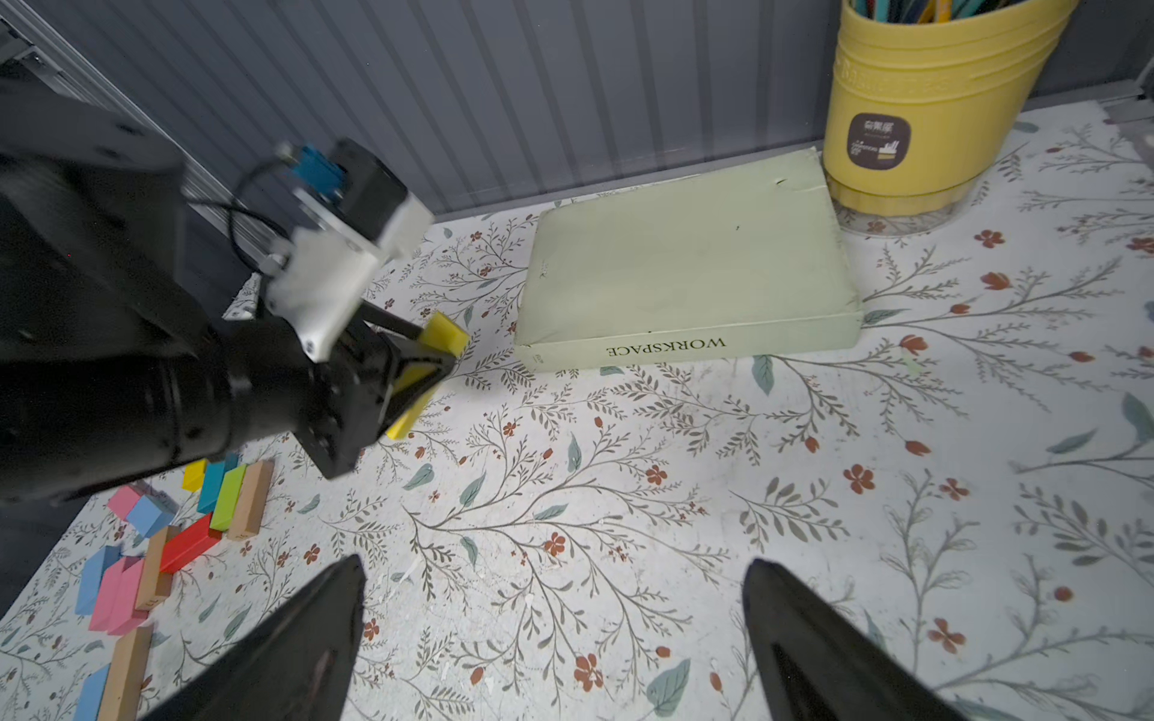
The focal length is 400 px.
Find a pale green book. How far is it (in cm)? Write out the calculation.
Position in the image: (691, 268)
Endpoints: (517, 320), (841, 244)
Apparent span = √((841 − 517)² + (320 − 244)²) = 333 px
Actual span ≈ 27.1 cm
Depth = focal length × actual span / apparent span = 400 × 27.1 / 333 = 32.6 cm
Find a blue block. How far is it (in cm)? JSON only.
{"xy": [106, 557], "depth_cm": 46.4}
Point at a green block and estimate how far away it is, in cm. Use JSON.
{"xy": [230, 486], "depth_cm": 44.9}
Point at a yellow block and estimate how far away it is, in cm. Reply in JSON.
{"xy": [451, 334], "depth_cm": 29.8}
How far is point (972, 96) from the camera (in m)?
0.247
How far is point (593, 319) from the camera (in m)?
0.356
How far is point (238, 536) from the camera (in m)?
0.414
